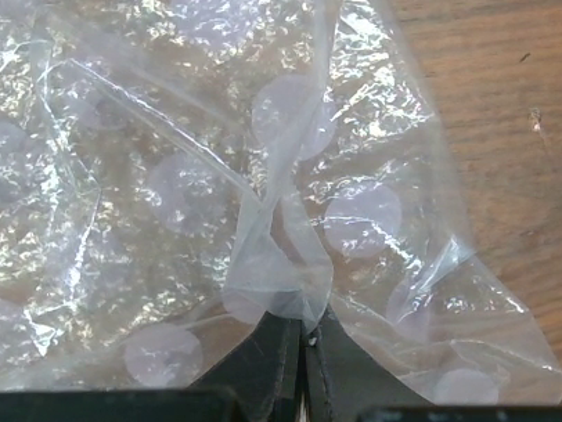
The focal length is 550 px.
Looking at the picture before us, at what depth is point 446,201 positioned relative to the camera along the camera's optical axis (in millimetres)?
180

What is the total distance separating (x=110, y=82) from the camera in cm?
17.4

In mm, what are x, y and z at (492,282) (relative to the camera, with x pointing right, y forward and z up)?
(74, 187, -25)

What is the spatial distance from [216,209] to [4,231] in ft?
0.232

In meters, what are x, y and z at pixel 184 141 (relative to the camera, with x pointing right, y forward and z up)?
(-0.031, 0.180, 0.022)

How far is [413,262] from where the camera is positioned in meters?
0.190

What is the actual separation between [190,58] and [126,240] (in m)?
0.064

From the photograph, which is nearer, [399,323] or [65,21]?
[65,21]

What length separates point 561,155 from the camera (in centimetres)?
17.6

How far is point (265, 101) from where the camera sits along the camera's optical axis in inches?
6.98

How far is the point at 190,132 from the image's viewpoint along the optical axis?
17.9cm

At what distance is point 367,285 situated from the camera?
19.3 cm

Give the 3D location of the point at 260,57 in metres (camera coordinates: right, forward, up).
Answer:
(-0.006, 0.171, 0.047)

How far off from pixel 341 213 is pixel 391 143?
0.029 m

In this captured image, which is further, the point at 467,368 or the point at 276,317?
the point at 467,368

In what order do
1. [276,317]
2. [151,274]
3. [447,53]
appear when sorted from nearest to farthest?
[276,317] < [447,53] < [151,274]

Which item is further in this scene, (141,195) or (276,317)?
(141,195)

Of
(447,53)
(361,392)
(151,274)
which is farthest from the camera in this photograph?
(151,274)

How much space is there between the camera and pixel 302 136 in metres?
0.180

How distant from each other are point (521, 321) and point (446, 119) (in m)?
0.079

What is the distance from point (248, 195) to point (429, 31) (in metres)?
0.077

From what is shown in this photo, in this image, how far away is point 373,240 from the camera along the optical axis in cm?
18.9
